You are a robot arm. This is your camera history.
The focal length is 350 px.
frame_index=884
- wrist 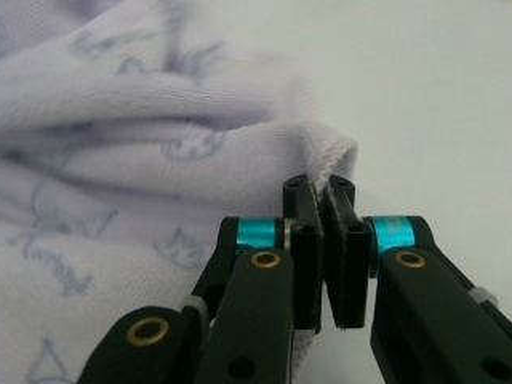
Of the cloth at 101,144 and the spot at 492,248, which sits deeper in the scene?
Probably the cloth at 101,144.
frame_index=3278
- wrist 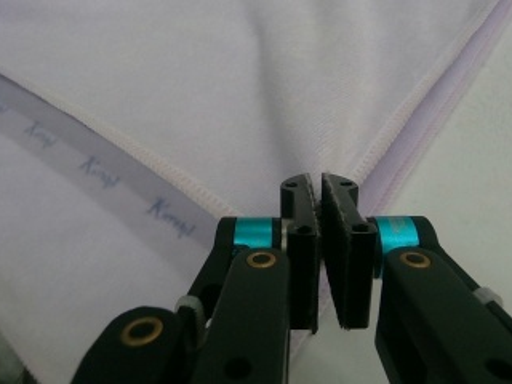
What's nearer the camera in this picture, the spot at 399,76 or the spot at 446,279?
The spot at 446,279 is closer to the camera.
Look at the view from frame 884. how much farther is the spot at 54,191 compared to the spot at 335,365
4.2 cm, approximately.
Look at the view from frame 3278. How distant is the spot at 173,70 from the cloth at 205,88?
Around 2.7 cm.
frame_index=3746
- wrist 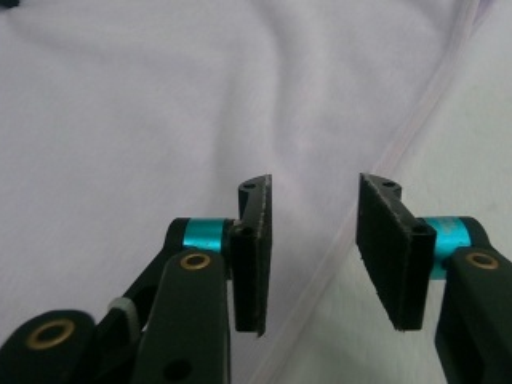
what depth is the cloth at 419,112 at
Its depth is about 16.7 cm.
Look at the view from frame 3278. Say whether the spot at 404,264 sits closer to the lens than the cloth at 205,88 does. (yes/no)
Yes.
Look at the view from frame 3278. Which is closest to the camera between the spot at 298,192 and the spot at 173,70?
That's the spot at 298,192.
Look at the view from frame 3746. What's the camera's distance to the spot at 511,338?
Approximately 4.8 cm.
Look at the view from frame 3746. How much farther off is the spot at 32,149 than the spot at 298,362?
The spot at 32,149 sits 8.4 cm further back.
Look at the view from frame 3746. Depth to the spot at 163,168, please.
17.3 cm.
